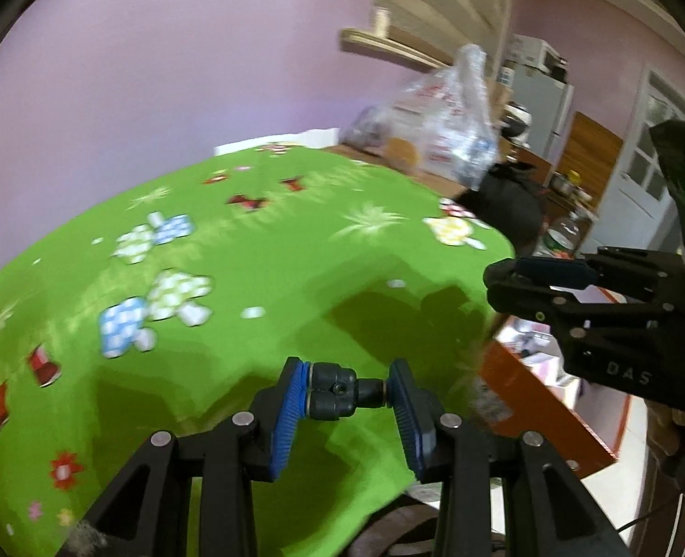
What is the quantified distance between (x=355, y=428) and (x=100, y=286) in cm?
23.9

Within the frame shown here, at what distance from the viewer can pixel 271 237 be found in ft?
0.844

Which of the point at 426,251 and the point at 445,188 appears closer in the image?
the point at 426,251

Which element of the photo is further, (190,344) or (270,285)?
(270,285)

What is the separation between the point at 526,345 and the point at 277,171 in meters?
0.475

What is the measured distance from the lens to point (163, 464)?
0.051 metres

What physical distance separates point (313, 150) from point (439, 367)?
41.2 cm

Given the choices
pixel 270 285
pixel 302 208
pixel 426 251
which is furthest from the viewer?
pixel 302 208

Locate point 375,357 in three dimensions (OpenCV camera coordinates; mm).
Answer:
(21, 50, 176)

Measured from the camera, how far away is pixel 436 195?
35.6cm

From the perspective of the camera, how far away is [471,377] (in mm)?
177

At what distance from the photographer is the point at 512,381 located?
0.837 ft

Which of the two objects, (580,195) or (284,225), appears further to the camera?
(580,195)

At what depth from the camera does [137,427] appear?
0.115 m

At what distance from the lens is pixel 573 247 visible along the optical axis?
153.2 centimetres

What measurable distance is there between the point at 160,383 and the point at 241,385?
2.11 inches

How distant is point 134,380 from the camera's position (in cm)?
13.6

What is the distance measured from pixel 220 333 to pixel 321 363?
0.090 m

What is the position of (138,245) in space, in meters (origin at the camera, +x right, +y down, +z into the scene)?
(-0.202, -0.035, 0.229)

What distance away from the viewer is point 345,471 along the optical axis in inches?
4.81

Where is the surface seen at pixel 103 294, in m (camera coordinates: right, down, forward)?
(-0.203, 0.011, 0.178)

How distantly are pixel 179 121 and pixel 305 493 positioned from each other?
0.468 m

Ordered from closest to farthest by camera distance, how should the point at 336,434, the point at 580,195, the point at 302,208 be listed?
the point at 336,434
the point at 302,208
the point at 580,195
